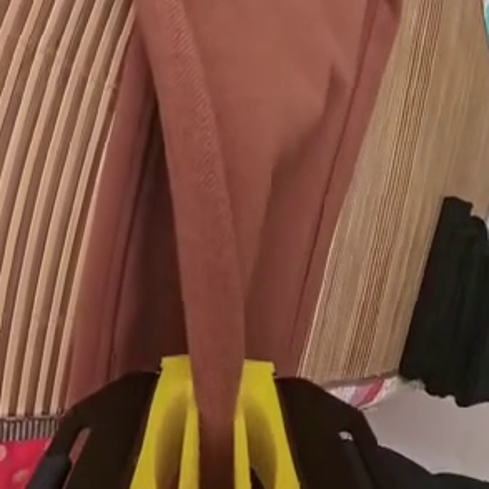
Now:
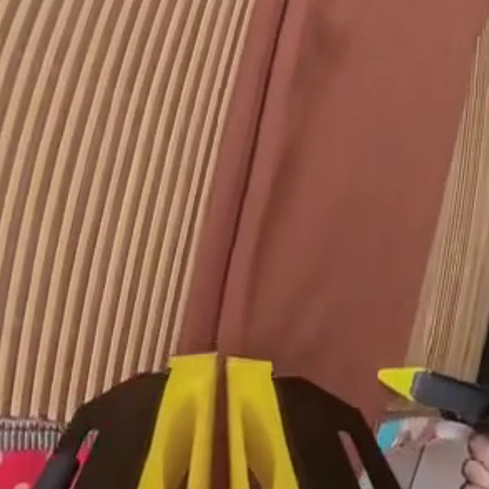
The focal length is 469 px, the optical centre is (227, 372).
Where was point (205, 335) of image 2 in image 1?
[101, 313]
